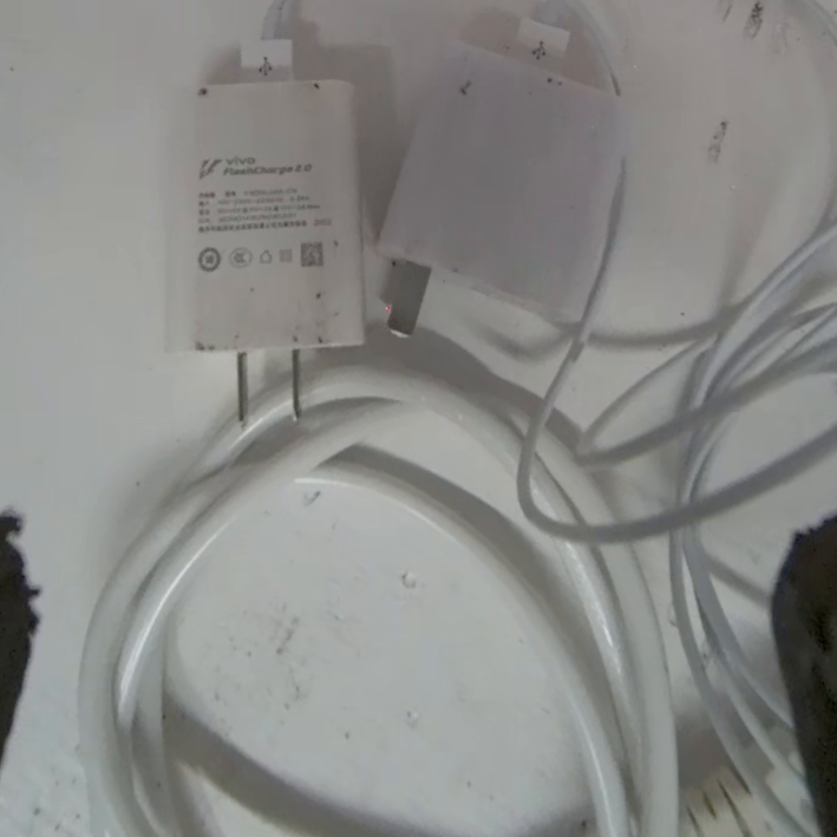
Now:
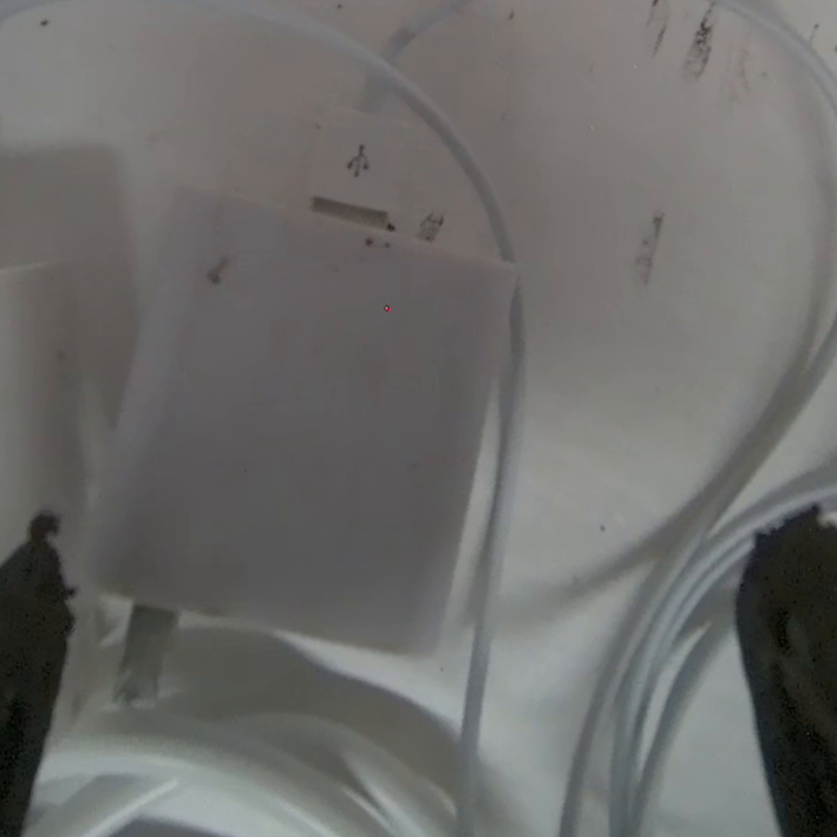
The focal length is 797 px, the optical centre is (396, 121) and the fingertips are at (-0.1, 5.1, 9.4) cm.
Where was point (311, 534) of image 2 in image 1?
[508, 234]
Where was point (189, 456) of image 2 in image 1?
[444, 184]
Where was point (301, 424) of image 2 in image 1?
[506, 174]
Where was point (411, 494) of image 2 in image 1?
[564, 219]
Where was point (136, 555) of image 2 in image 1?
[412, 233]
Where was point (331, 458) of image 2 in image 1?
[521, 194]
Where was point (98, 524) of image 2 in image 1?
[392, 217]
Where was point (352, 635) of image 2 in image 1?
[529, 295]
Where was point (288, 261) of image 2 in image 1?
[504, 86]
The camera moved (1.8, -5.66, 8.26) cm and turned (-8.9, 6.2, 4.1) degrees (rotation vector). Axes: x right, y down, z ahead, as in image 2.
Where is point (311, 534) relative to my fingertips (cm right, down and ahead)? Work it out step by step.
In image 1: (508, 234)
Lens distortion: small
Corrected for the turn = (508, 234) rotated by (8.9, -6.2, -4.1) degrees = (424, 104)
Parallax in y = 104 - 534 = -430 px
Pixels from centre = 104 - 121 = -17 px
Depth = (focal length * move down - pixels from centre * move ahead) / parallax = (797 * (-5.66) - (-17) * 8.26) / (-430) = (-4511.02 - (-140.42)) / (-430) = -4370.6 / (-430) = 10.2 cm
Right of the camera ≈ -1.1 cm
Down from the camera ≈ 4.9 cm
Offset = (right, down, depth) - fingertips = (-1.1, 4.9, 10.2) - (-0.1, 5.1, 9.4) = (-1.0, -0.2, 0.8) cm
Between the fingers? maybe
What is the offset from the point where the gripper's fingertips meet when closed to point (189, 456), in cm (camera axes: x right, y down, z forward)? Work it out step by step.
In image 1: (444, 184)
Lens distortion: small
Corrected for the turn = (444, 184) rotated by (8.9, -6.2, -4.1) degrees = (358, 59)
Parallax in y = 59 - 456 = -397 px
Pixels from centre = 59 - 121 = -62 px
Depth = (focal length * move down - pixels from centre * move ahead) / parallax = (797 * (-5.66) - (-62) * 8.26) / (-397) = (-4511.02 - (-512.12)) / (-397) = -3998.9 / (-397) = 10.1 cm
Right of the camera ≈ -2.6 cm
Down from the camera ≈ 4.0 cm
Offset = (right, down, depth) - fingertips = (-2.6, 4.0, 10.1) - (-0.1, 5.1, 9.4) = (-2.5, -1.1, 0.7) cm
Between the fingers? maybe
